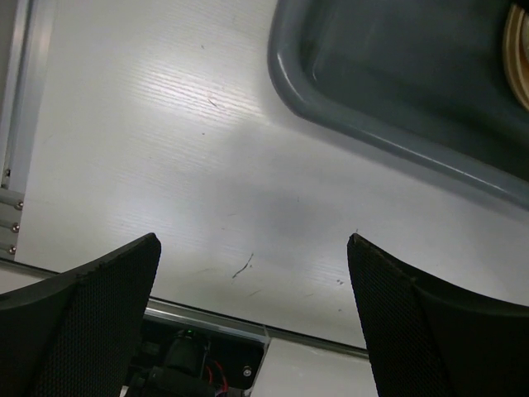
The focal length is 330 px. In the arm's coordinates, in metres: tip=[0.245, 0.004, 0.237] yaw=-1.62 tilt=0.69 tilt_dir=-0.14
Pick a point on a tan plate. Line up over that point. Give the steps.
Tan plate: pixel (513, 26)
Going straight down, the gripper lands at: (245, 177)
Gap right in the image ≈ 0.275 m
Gap up in the image ≈ 0.159 m
Image right, in the arm's axes = (cos(yaw), sin(yaw)) = (cos(-1.62), sin(-1.62)) = (-0.049, -0.999)
Image up, in the arm's axes = (-sin(yaw), cos(yaw)) = (0.999, -0.049)
Move = gap right × image right + gap up × image up = 0.275 × (-0.049, -0.999) + 0.159 × (0.999, -0.049) = (0.145, -0.283) m
Target = tip + move = (0.245, 0.004) + (0.145, -0.283) = (0.390, -0.279) m
Distance to move = √(0.145² + (-0.283)²) = 0.318 m
Lined up before the move (within 0.02 m)? 0.318 ≥ 0.02, so no
